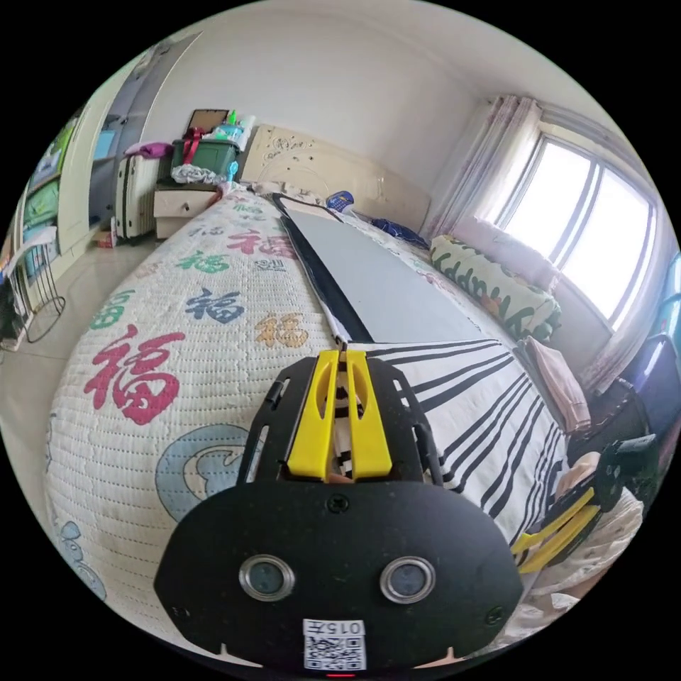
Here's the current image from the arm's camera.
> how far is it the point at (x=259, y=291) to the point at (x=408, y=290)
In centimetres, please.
The 3D distance between the point at (x=259, y=291) and the point at (x=408, y=290) comes to 39.4 centimetres.
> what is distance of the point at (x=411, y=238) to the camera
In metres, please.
From the lens, the point at (x=411, y=238) is about 1.793 metres away.
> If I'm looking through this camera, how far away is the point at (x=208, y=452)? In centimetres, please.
Measured from the camera, the point at (x=208, y=452) is 12.4 centimetres away.
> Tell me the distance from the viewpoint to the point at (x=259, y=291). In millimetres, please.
The point at (x=259, y=291) lies at roughly 299 millimetres from the camera.
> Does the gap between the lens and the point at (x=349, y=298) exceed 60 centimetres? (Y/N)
N
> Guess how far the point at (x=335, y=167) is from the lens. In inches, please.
The point at (x=335, y=167) appears at a camera distance of 56.1 inches.
